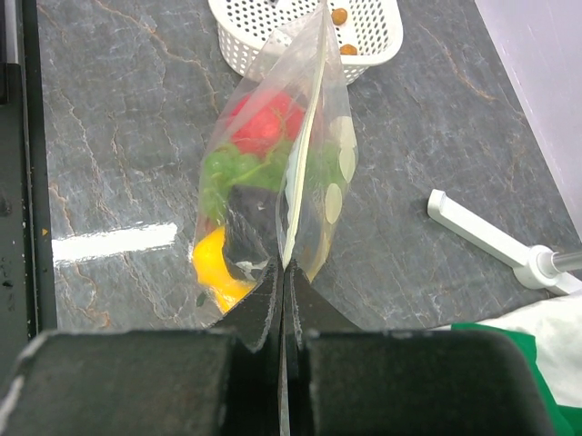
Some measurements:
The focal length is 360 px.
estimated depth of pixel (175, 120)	41.0 centimeters
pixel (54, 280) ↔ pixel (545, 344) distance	56.4 centimeters
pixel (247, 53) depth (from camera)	39.2 centimeters
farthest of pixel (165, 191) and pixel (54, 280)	Pixel (165, 191)
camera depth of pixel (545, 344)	44.5 centimeters
